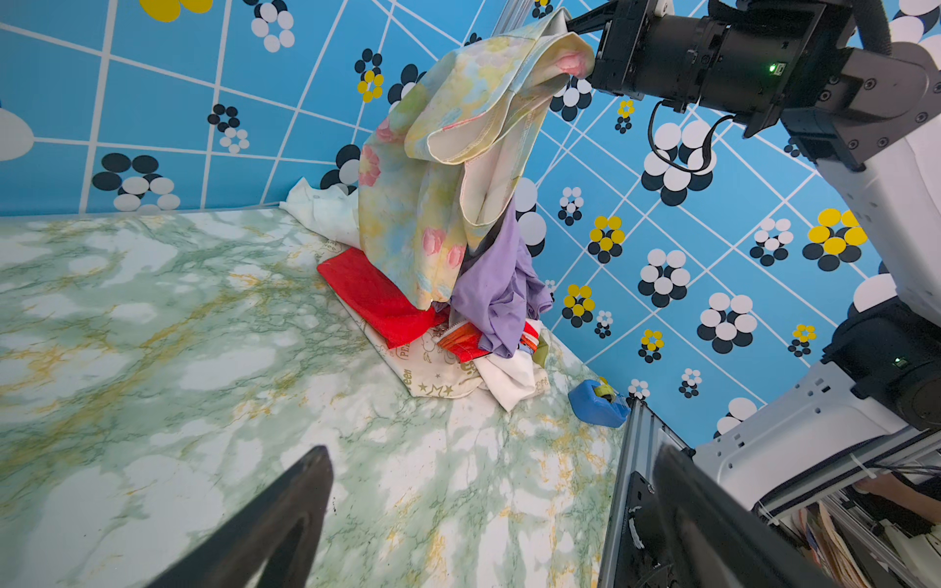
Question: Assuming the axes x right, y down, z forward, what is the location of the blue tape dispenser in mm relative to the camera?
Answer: (195, 224, 603)

